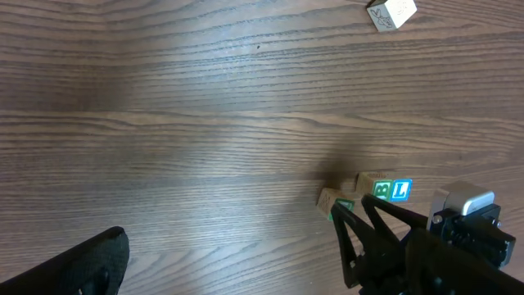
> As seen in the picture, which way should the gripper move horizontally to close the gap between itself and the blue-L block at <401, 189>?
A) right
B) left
A
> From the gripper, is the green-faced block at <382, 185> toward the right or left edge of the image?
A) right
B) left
A
